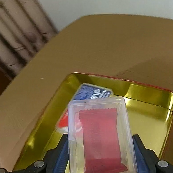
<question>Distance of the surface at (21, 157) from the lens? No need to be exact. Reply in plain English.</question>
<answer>Along the camera's viewing axis, the surface at (21, 157) is 19 cm out.</answer>
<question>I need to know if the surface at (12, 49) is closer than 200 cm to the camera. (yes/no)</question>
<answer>Yes.</answer>
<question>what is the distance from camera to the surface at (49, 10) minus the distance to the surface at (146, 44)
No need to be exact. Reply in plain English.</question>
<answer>The depth of the surface at (49, 10) minus the depth of the surface at (146, 44) comes out to 41 cm.</answer>
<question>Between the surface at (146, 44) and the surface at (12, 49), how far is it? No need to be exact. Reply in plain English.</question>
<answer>In the real scene, the surface at (12, 49) and the surface at (146, 44) are separated by 76 cm, point to point.</answer>
